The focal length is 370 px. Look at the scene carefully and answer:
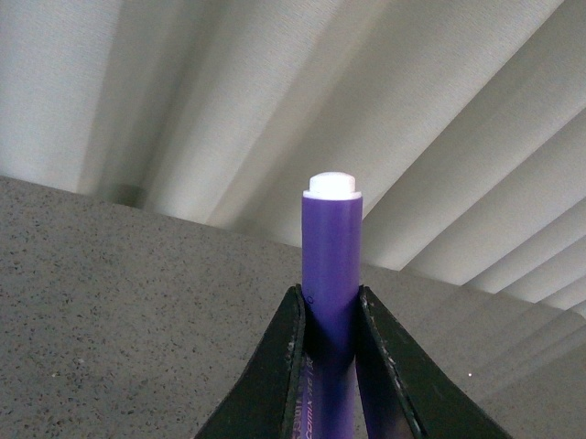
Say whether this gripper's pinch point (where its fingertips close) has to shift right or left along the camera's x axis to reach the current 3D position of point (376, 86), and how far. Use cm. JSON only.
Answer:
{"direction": "right", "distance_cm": 7.3}

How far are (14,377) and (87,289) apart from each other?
7.5cm

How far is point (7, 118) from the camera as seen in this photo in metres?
0.284

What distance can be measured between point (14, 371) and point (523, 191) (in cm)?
60.1

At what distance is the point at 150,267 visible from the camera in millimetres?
321

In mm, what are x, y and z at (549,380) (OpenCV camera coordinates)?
(406, 247, 573)

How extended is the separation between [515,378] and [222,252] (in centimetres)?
46.1

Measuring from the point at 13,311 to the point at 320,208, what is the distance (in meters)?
0.249

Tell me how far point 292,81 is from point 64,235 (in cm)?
22.5

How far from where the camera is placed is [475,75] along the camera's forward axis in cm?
33.1

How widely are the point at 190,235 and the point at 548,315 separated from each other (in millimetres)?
820

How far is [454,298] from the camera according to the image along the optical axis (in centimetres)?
60.5

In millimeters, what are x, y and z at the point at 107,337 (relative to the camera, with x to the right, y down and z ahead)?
(-131, 80, 256)

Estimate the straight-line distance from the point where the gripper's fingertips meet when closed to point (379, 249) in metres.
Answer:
0.449

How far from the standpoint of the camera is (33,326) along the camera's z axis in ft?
0.774

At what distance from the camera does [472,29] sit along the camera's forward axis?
0.309m

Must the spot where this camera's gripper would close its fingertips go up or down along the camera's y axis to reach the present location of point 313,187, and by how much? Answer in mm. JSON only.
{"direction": "up", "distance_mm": 30}

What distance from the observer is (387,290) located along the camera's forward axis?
51.4cm

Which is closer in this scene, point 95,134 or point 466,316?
point 95,134

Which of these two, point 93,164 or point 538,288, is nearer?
point 93,164

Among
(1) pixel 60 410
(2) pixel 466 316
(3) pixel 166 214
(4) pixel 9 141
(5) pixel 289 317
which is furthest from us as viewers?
(2) pixel 466 316

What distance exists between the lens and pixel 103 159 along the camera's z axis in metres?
0.331

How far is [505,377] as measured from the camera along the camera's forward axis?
513 millimetres

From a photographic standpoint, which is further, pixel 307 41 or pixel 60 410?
pixel 307 41

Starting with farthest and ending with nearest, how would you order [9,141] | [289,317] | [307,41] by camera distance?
[9,141], [307,41], [289,317]

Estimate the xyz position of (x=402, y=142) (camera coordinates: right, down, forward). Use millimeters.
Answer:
(112, -85, 374)

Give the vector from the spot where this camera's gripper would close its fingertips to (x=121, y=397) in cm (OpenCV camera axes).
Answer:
(-12.0, 9.0, 13.1)
